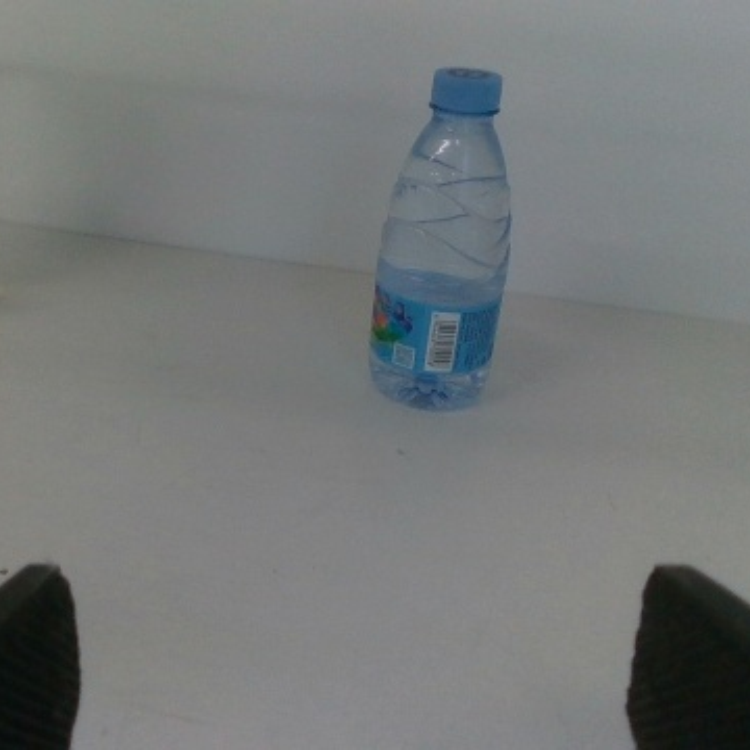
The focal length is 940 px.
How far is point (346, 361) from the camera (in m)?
0.542
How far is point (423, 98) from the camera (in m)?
0.592
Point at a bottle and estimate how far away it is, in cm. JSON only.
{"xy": [448, 217], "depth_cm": 44.7}
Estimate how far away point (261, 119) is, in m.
0.617
